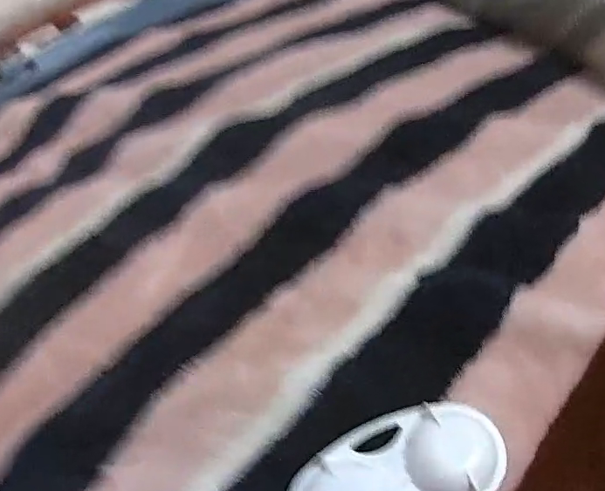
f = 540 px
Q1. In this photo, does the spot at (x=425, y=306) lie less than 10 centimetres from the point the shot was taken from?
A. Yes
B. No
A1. B

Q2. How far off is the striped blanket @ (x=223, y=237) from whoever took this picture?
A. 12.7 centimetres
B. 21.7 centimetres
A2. B

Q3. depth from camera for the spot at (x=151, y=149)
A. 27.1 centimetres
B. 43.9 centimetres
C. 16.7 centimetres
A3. A

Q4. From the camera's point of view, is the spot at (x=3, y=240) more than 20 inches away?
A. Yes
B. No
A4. B

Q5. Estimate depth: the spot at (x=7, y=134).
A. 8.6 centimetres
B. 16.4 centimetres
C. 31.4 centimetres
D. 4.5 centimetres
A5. C

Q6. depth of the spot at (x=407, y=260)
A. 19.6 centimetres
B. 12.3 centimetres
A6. A

